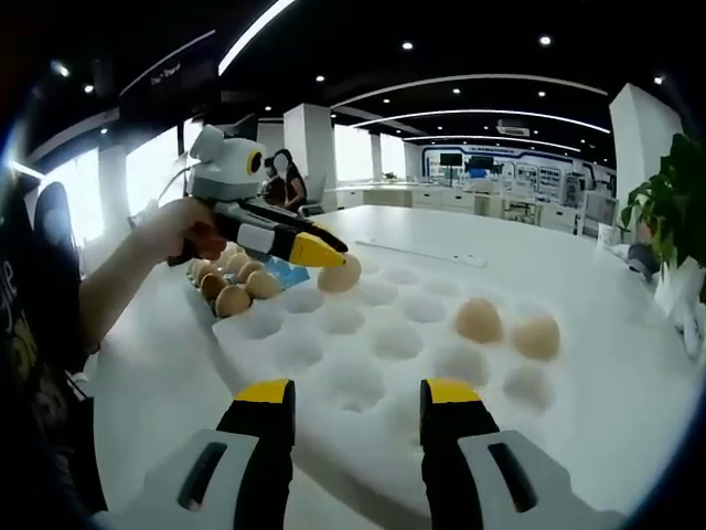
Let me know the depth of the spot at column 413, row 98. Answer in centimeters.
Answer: ~378.7 centimeters.
